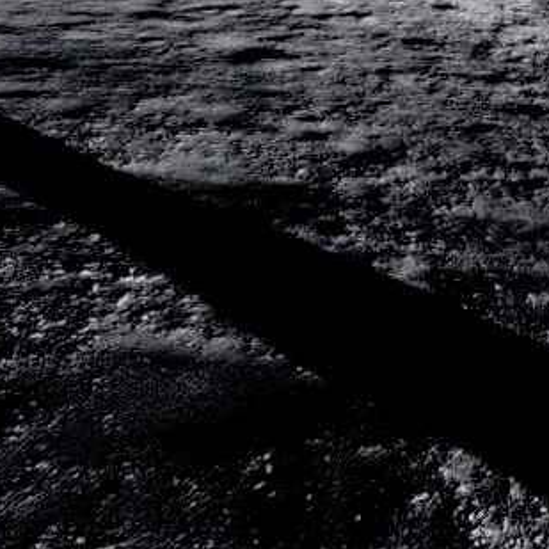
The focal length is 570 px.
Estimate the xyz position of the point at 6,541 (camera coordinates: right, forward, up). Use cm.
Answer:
(-101, 218, -102)

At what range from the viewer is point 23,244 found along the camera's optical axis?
4.76 m

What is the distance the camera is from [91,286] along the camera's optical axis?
4358 mm

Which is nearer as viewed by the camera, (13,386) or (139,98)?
(13,386)

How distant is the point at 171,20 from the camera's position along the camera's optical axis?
14479mm

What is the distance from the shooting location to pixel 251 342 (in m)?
4.05

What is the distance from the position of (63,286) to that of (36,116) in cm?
457

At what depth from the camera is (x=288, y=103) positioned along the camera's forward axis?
10.3m

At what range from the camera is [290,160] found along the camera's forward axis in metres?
8.14

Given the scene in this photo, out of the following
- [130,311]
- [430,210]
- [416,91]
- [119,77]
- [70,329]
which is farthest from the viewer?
[416,91]

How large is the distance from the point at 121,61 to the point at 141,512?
34.1ft

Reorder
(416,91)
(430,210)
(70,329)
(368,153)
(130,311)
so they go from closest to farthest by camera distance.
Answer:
1. (70,329)
2. (130,311)
3. (430,210)
4. (368,153)
5. (416,91)

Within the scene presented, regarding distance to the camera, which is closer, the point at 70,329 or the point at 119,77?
the point at 70,329

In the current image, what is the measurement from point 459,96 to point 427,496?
1164cm

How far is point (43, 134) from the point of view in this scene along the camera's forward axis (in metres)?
7.64

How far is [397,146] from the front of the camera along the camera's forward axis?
9.35 metres

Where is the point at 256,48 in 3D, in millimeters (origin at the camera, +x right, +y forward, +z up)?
(-290, 13529, 4867)

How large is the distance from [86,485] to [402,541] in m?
1.43

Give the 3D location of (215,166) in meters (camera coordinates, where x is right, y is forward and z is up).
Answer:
(-0.69, 7.60, 1.31)

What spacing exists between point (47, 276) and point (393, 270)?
304 cm

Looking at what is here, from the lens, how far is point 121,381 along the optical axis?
3393mm

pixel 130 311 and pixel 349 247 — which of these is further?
pixel 349 247

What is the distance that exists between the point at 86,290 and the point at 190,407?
1.52m
